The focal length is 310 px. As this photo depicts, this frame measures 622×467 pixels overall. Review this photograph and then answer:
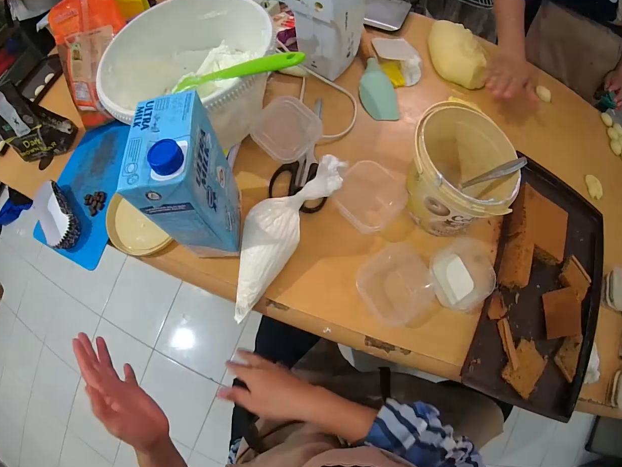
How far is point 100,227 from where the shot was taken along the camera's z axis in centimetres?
38.5

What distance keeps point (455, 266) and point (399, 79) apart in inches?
12.70

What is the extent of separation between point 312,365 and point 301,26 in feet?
1.919

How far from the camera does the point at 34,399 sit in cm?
82.8

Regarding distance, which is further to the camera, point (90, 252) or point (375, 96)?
point (375, 96)

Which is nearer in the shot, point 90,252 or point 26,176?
point 90,252

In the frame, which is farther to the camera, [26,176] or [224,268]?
[26,176]

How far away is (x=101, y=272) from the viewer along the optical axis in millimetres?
1101

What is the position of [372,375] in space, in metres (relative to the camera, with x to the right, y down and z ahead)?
(0.129, 0.282, 0.567)

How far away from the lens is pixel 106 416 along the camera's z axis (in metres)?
0.203

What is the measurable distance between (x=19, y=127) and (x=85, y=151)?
0.531ft

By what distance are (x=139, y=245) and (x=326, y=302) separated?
0.875 feet

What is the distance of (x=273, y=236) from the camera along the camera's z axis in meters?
0.324

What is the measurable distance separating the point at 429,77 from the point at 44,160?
2.525 ft

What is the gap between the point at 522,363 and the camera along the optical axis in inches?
12.14

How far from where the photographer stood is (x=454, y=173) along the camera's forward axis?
16.20 inches

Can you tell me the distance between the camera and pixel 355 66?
1.589 feet

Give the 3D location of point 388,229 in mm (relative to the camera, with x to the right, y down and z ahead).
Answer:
(98, -6, 386)

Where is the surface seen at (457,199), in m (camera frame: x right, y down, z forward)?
(0.143, -0.035, 0.276)

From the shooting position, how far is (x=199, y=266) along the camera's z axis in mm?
383

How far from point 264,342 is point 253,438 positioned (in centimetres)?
21.6
